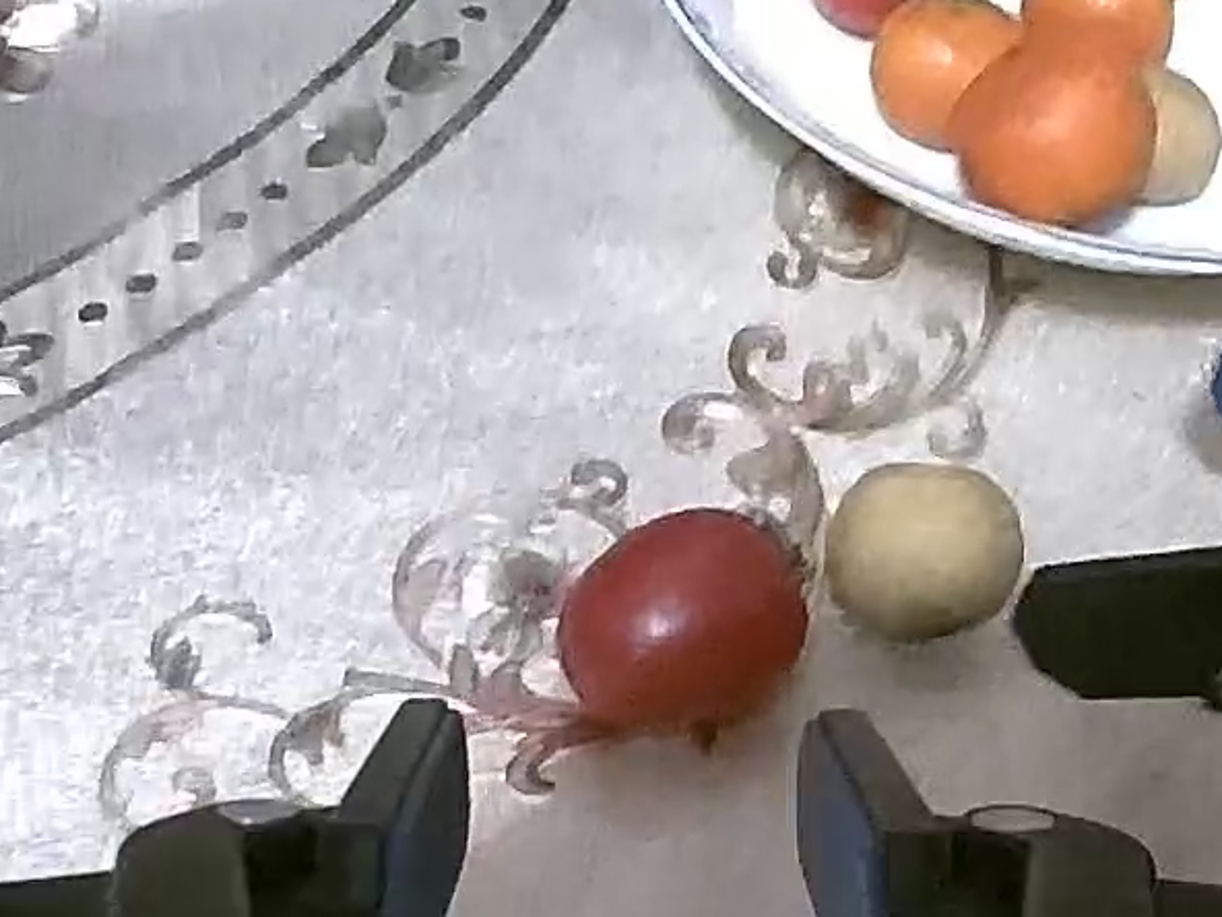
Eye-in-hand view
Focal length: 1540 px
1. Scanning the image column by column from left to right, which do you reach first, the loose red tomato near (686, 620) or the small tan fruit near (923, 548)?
the loose red tomato
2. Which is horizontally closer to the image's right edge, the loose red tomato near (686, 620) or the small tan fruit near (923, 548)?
the small tan fruit
